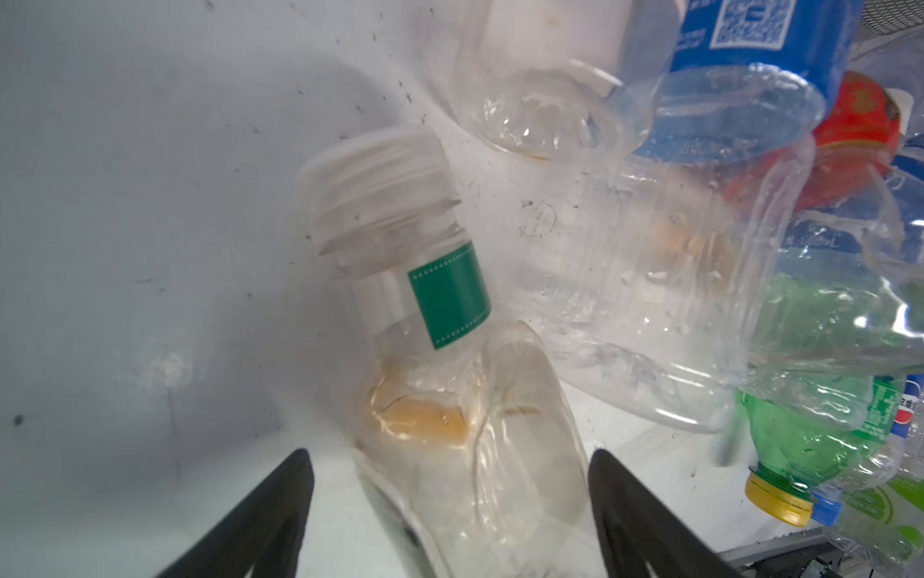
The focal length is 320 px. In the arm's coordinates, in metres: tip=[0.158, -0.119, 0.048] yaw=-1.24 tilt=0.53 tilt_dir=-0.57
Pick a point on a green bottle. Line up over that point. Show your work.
Green bottle: pixel (803, 450)
Spot straight below the gripper: (412, 413)
Offset right in the image ≈ 0.226 m
Offset up in the image ≈ -0.055 m
Image right, in the arm's axes = (cos(yaw), sin(yaw)) = (cos(-1.24), sin(-1.24)) = (0.325, -0.946)
Image up, in the arm's axes = (-sin(yaw), cos(yaw)) = (0.946, 0.325)
Move = offset right × image right + offset up × image up = 0.226 × (0.325, -0.946) + (-0.055) × (0.946, 0.325) = (0.021, -0.232) m
Goal = tip + move = (0.158, -0.119) + (0.021, -0.232) = (0.179, -0.351) m
Distance to move = √(0.021² + (-0.232)²) = 0.233 m
Lined up before the move (within 0.02 m)? 0.233 ≥ 0.02, so no
